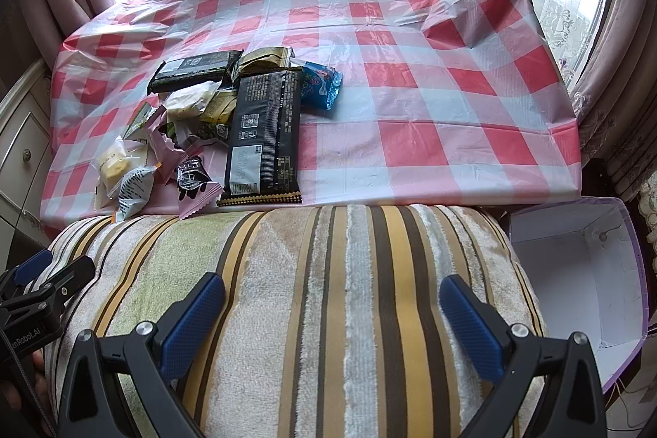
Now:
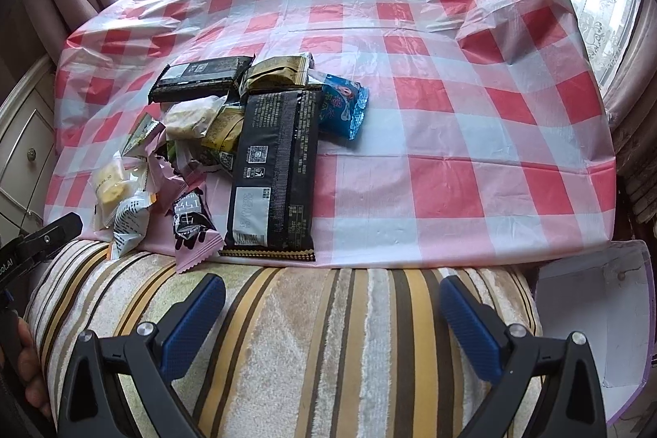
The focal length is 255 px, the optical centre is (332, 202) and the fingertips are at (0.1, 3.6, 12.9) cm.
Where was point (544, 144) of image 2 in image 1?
[504, 110]
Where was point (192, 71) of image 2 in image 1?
[188, 64]
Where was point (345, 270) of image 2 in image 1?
[327, 206]
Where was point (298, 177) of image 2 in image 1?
[284, 135]
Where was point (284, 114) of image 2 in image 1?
[271, 90]
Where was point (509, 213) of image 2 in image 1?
[472, 162]
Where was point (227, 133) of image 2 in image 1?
[222, 110]
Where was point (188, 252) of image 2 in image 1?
[191, 201]
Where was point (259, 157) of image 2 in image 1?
[252, 123]
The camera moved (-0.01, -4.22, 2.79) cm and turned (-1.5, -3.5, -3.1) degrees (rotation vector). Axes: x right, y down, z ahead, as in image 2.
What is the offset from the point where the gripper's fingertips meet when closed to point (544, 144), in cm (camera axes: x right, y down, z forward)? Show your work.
Match in image 1: (504, 110)
Lens distortion: too large to triangulate
Depth: about 19.4 cm
Right of the camera: about 22.5 cm
Down from the camera: about -6.2 cm
Offset = (right, down, depth) - fingertips = (22.5, -6.2, 19.4) - (0.1, 3.6, 12.9) = (22.4, -9.8, 6.5) cm
Is that point where the fingertips would close? no
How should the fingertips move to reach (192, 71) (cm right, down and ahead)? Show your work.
Match in image 1: (188, 64)
Lens distortion: too large to triangulate
Depth: about 22.4 cm
Right of the camera: about -15.4 cm
Down from the camera: about -14.5 cm
Offset = (right, down, depth) - fingertips = (-15.4, -14.5, 22.4) - (0.1, 3.6, 12.9) = (-15.5, -18.1, 9.5) cm
Is that point where the fingertips would close? no
